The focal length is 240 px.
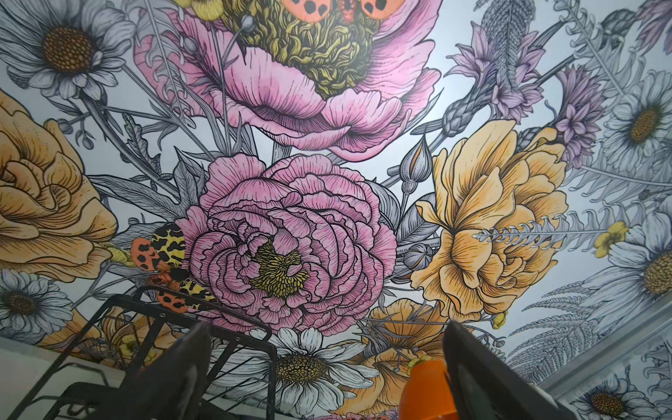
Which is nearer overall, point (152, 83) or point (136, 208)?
point (152, 83)

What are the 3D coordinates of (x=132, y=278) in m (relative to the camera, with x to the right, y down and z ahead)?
(-0.304, 0.095, 0.348)

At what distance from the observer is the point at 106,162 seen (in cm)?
27.7

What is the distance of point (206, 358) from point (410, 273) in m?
0.374

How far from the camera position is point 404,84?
0.953 feet

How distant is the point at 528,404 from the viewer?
64 mm

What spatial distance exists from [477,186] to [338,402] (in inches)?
20.30

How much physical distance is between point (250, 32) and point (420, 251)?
1.203 ft

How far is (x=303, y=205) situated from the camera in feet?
1.106

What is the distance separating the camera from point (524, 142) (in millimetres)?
346

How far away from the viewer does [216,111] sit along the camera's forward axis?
0.892ft

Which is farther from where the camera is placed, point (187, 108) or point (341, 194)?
point (341, 194)

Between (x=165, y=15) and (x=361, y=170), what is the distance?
265mm

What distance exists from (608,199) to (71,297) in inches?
33.85

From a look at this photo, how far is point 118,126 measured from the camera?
263 mm

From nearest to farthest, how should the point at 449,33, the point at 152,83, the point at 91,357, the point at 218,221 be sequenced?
the point at 152,83, the point at 449,33, the point at 218,221, the point at 91,357

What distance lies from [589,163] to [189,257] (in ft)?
2.024

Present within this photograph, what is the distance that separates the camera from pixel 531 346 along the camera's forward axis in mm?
551

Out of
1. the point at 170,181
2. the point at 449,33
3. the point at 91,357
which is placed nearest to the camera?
the point at 449,33

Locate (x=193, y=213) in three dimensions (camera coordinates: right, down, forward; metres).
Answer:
(-0.195, 0.004, 0.319)

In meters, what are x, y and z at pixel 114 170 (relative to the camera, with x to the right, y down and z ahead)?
(-0.273, -0.046, 0.283)

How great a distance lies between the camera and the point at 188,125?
0.273m

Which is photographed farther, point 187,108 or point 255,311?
point 255,311
